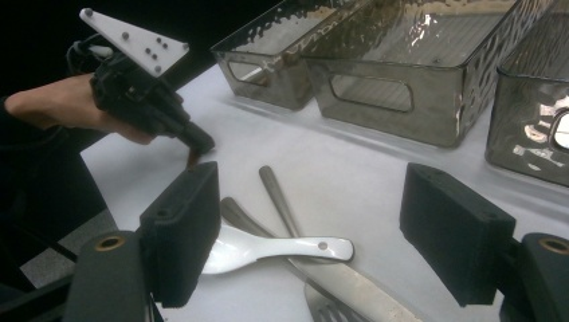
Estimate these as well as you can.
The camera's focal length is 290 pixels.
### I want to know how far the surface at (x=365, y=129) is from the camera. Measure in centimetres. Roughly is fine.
~30 centimetres

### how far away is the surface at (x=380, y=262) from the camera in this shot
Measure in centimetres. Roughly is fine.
~20 centimetres

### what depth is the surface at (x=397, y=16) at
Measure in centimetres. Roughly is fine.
~41 centimetres

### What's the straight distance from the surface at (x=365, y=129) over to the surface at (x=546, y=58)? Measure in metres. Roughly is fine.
~0.15 metres

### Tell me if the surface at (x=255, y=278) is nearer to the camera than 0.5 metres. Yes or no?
Yes

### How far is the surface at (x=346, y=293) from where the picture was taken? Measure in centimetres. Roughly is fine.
~18 centimetres

